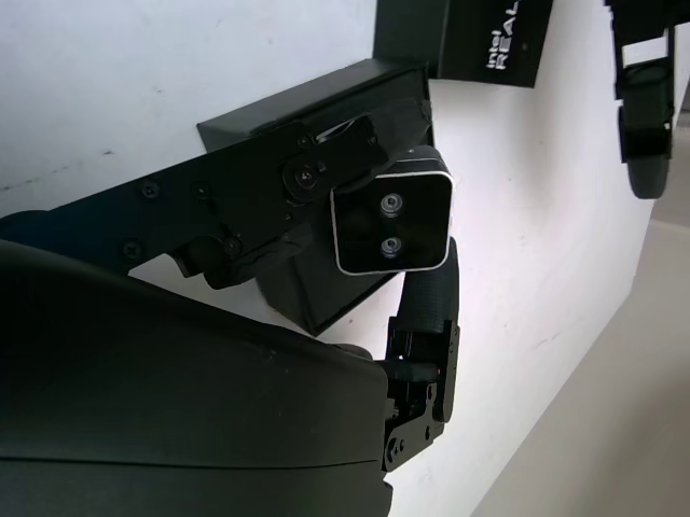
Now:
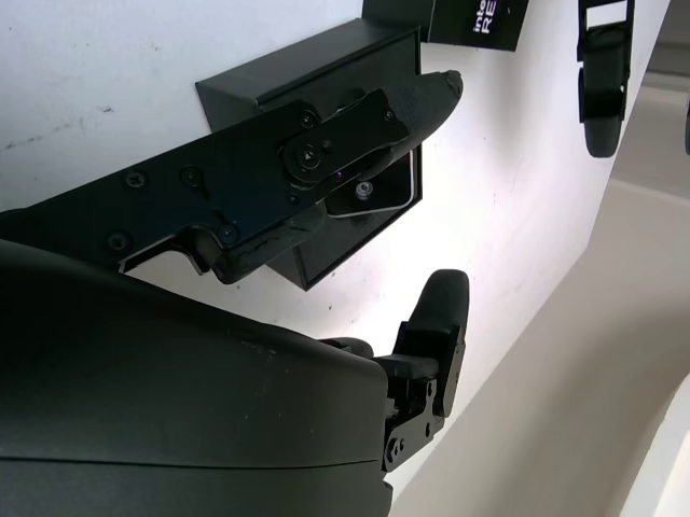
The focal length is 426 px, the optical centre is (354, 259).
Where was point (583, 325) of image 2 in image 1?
[634, 378]
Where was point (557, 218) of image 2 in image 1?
[596, 261]
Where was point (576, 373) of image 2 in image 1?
[630, 431]
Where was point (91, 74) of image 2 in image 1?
[91, 117]
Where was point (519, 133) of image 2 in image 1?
[547, 173]
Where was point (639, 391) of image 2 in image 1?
out of view
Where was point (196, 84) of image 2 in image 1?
[198, 125]
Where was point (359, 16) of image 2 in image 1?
[369, 57]
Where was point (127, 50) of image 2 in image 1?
[129, 93]
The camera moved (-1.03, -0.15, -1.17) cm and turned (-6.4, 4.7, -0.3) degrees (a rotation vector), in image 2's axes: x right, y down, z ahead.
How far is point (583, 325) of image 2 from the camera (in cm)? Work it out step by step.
Match in image 1: (634, 378)
Lens distortion: small
Corrected for the turn = (634, 378) rotated by (6.4, -4.7, 0.3) degrees = (580, 325)
Parallax in x = 580 - 583 = -3 px, too small to triangulate
Depth: about 103.7 cm
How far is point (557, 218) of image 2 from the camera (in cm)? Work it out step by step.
Match in image 1: (596, 261)
Lens distortion: small
Corrected for the turn = (596, 261) rotated by (6.4, -4.7, 0.3) degrees = (553, 215)
Parallax in x = 553 - 557 = -4 px, too small to triangulate
Depth: about 60.7 cm
